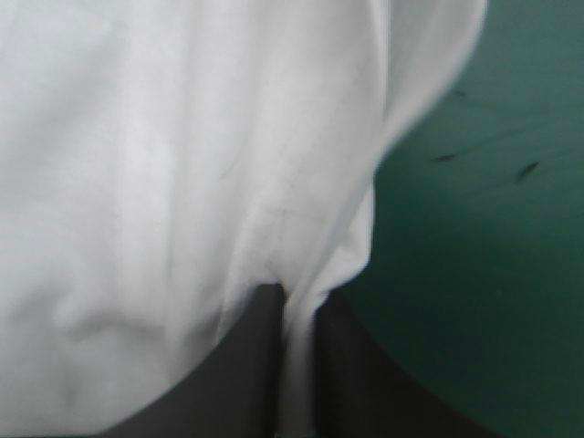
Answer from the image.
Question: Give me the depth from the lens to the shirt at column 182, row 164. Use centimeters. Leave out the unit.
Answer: 11.9

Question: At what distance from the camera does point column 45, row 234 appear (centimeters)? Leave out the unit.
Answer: 12.5

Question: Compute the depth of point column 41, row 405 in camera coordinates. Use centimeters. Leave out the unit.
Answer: 14.0

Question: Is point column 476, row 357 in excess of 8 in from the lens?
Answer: no

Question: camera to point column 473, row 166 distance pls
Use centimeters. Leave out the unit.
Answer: 10.4

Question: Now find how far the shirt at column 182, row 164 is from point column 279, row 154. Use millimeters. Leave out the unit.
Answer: 26

